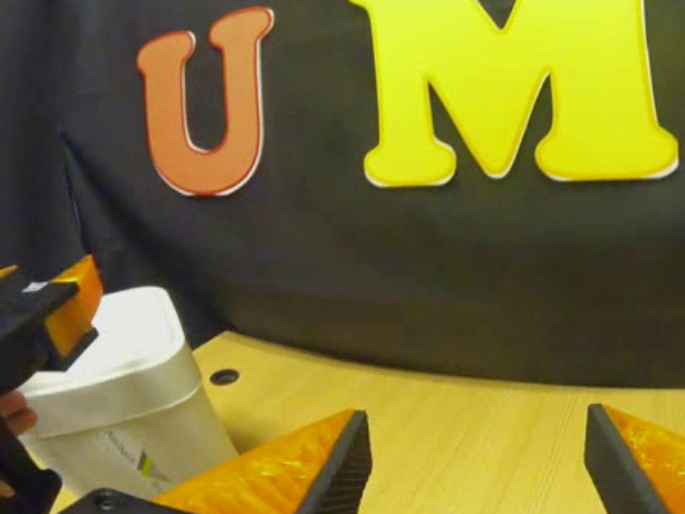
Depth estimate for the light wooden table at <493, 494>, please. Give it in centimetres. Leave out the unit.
47.2
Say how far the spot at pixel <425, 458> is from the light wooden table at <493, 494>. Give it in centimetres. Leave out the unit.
10.4
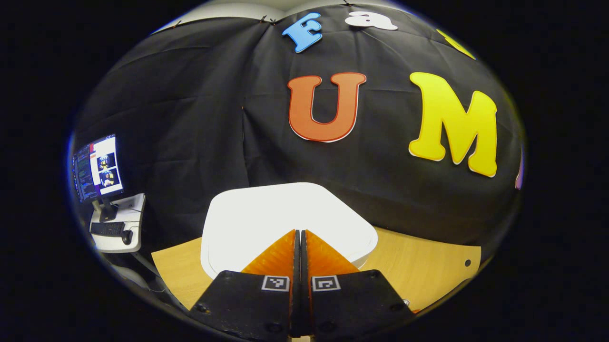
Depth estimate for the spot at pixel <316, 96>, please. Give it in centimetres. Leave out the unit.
48.0
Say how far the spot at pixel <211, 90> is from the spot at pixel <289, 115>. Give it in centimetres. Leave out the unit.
43.1
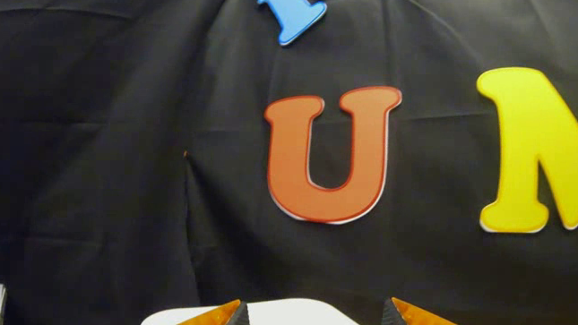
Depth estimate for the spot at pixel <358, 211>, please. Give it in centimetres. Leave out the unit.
49.2
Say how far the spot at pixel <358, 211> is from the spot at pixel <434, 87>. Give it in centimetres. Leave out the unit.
28.8
